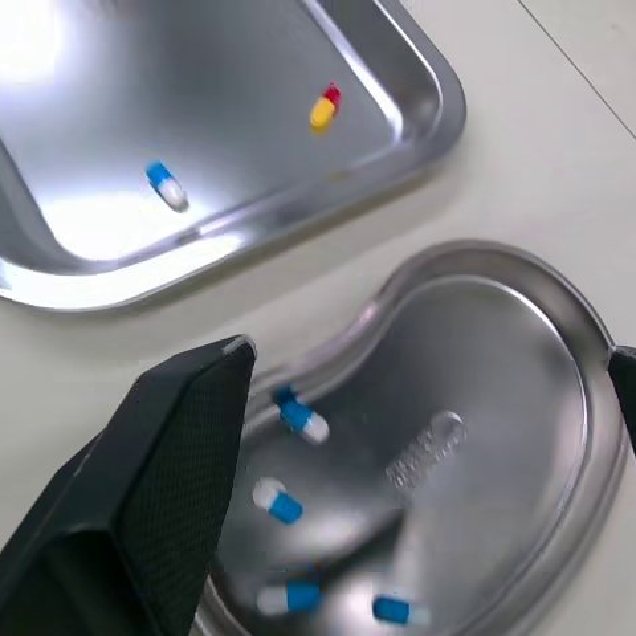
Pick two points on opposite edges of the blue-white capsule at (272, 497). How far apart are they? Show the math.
Physical size ≈ 1.9 cm
Edge pixels: (257, 482), (296, 521)
Size in the image = √((296 − 257)² + (521 − 482)²) = 55 px
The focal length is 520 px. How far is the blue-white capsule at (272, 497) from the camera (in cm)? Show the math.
Depth = focal length × physical size ÷ size in the image = 520 × 1.9 ÷ 55 = 18.0 cm
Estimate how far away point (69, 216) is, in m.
0.195
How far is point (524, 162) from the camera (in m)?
0.257
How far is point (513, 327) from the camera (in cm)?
21.9
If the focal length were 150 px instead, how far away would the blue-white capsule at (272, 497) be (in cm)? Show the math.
Depth = focal length × physical size ÷ size in the image = 150 × 1.9 ÷ 55 = 5.2 cm
